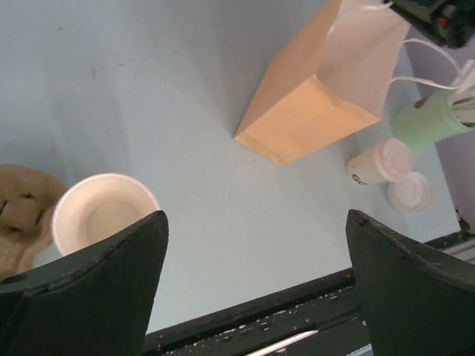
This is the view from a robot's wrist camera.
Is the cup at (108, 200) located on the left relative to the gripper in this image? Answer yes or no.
Yes.
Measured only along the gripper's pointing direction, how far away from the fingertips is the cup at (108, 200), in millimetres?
About 128 millimetres.
